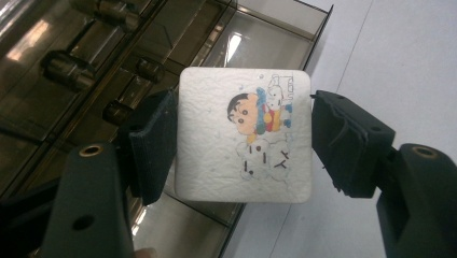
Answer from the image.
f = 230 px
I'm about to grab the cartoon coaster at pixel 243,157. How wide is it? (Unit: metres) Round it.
0.05 metres
